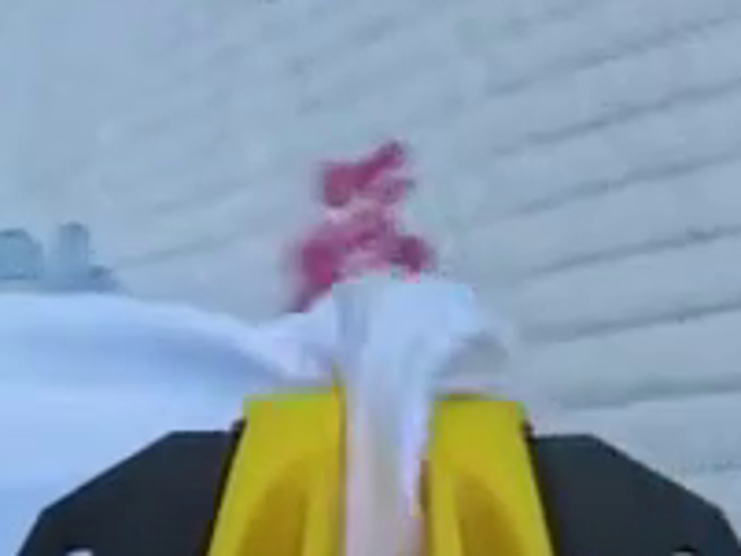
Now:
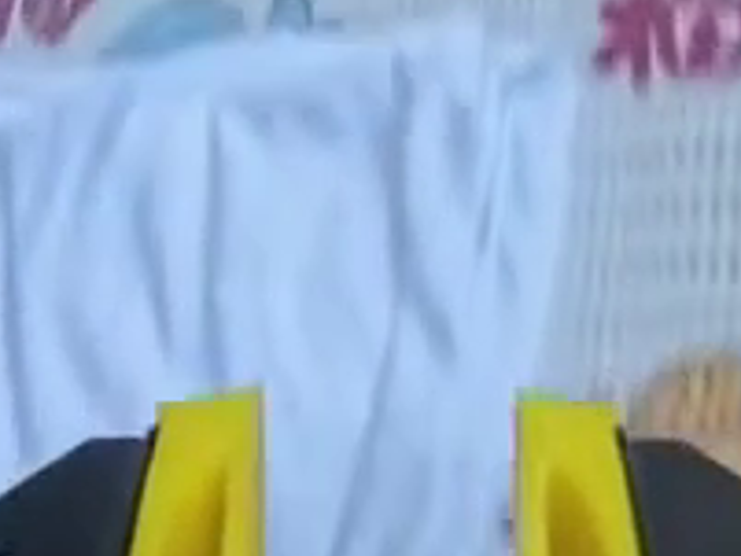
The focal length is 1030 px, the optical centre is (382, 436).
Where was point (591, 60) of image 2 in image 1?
[283, 319]
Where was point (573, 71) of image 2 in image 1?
[269, 331]
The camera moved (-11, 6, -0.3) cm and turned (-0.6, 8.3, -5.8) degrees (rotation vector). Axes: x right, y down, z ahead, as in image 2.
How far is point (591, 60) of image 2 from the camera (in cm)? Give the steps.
In image 1: (283, 319)
Lens distortion: too large to triangulate
Depth ~ 24.9 cm
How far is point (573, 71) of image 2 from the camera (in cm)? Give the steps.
In image 1: (269, 331)
Lens distortion: too large to triangulate
Depth ~ 25.2 cm
